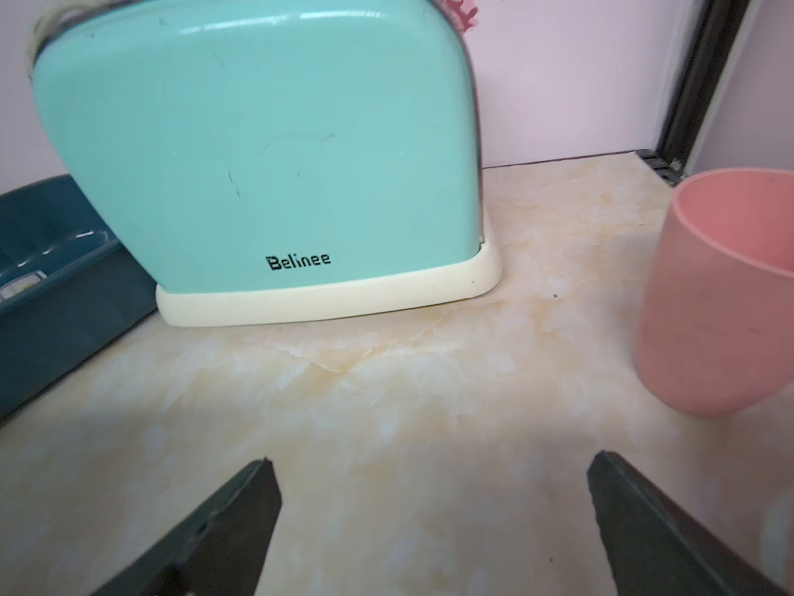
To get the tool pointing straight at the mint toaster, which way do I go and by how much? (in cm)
10.5cm left, 6.5cm up

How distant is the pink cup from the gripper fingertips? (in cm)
about 13.8cm

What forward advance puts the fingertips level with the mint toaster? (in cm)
about 14.5cm

